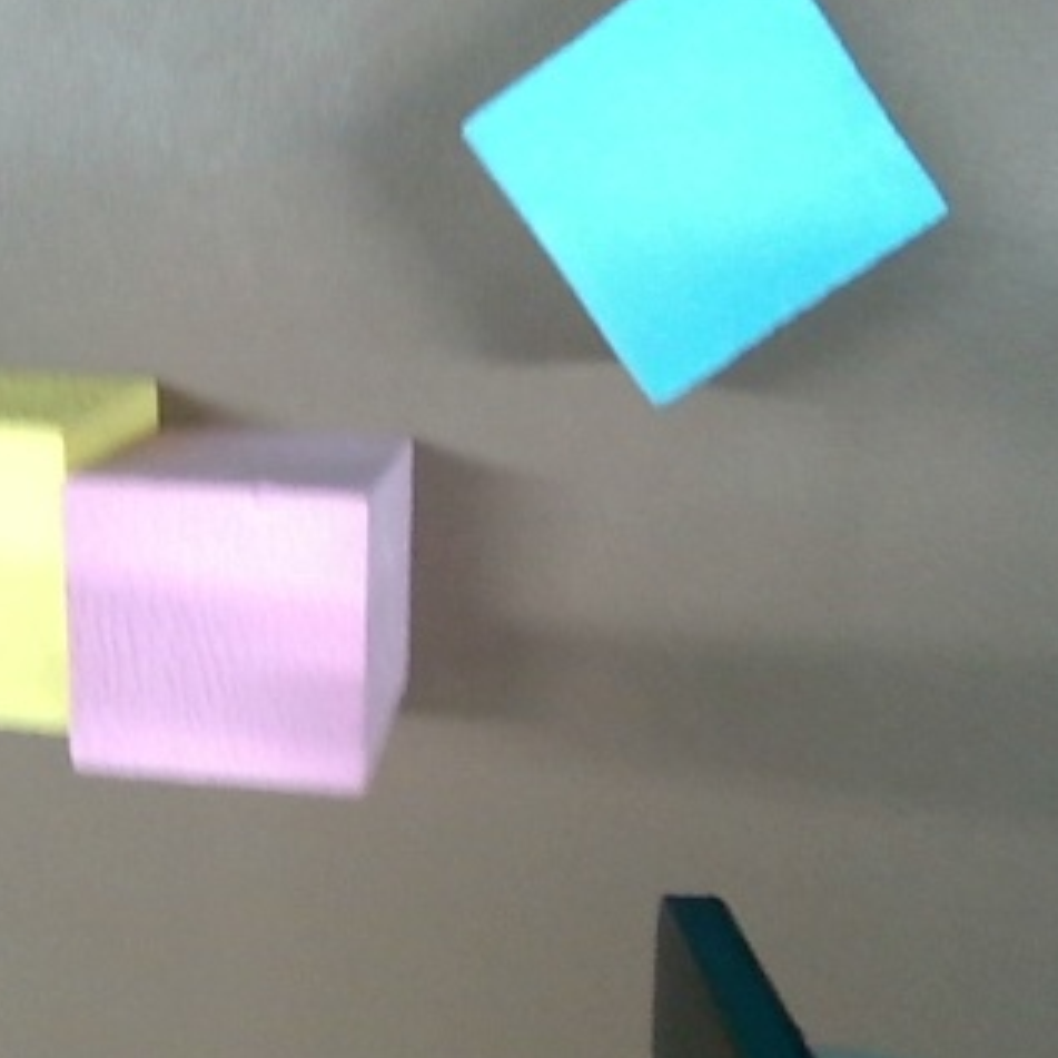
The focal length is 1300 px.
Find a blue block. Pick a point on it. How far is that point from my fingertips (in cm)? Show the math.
Where the fingertips would meet: pixel (276, 960), depth ≈ 16.4 cm
Blue block: pixel (705, 151), depth ≈ 22.1 cm
Forward = object depth - fingertip depth = 22.1 - 16.4 = 5.7 cm
Right of the fingertips ≈ 7.0 cm
Down from the fingertips ≈ -11.7 cm
Straight-line distance = √(forward² + right² + down²) = √(5.7² + 7.0² + (-11.7)²) = 14.8 cm
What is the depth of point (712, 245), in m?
0.224
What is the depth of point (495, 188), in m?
0.285
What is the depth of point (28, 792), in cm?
33.6
